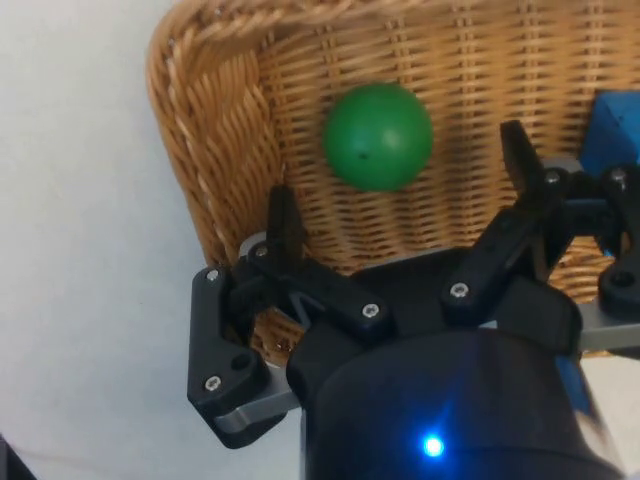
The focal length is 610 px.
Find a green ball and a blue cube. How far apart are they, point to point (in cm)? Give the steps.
Green ball: at (379, 136), depth ~ 24.2 cm
Blue cube: at (612, 131), depth ~ 24.3 cm
Difference in the image plane ~ 9.2 cm
Depth difference = 24.3 - 24.2 = 0.1 cm
Distance = sqrt(difference in the image plane**2 + depth difference**2) = sqrt(9.2**2 + 0.1**2) = 9.2 cm
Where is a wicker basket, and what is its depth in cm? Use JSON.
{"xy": [215, 150], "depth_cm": 23.7}
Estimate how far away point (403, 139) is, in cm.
24.4
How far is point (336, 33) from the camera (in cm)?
24.6
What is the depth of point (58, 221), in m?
0.33
